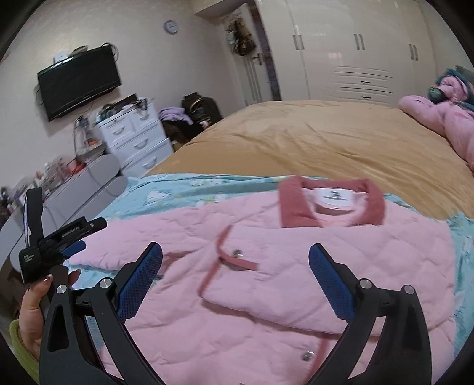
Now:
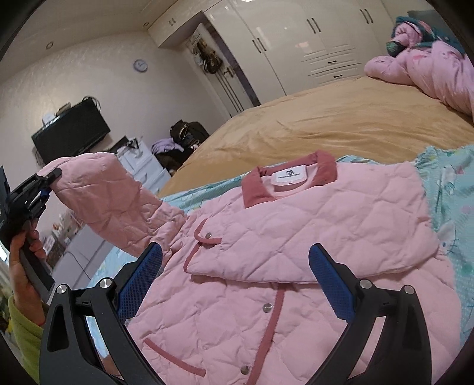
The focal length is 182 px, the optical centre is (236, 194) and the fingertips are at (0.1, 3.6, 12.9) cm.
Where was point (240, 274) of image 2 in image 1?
[284, 318]
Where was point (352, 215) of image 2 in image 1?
[406, 270]
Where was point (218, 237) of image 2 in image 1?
[252, 260]
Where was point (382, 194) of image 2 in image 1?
[430, 253]
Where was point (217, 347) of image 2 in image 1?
out of view
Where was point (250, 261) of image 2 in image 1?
[301, 306]
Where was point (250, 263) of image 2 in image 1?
[301, 309]
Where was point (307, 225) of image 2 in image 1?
[364, 271]
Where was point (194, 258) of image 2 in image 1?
[214, 281]
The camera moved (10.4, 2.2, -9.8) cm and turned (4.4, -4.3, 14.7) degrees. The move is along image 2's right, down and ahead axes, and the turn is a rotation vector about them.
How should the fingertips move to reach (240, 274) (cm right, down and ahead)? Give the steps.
Same point in image 1: (284, 318)
Lens distortion: too large to triangulate
Depth ≈ 25.8 cm
Right of the camera ≈ 0.6 cm
Down from the camera ≈ 12.2 cm
Offset = (right, down, depth) - fingertips = (0.6, 12.2, 25.8) - (0.1, 3.6, 12.9) = (0.5, 8.6, 12.9) cm
Between the fingers? no
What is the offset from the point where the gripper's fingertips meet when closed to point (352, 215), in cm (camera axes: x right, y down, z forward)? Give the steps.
Same point in image 1: (406, 270)
Lens distortion: too large to triangulate
Depth ≈ 22.1 cm
Right of the camera ≈ 16.6 cm
Down from the camera ≈ 3.0 cm
Offset = (right, down, depth) - fingertips = (16.6, 3.0, 22.1) - (0.1, 3.6, 12.9) = (16.5, -0.6, 9.2) cm
Between the fingers? no
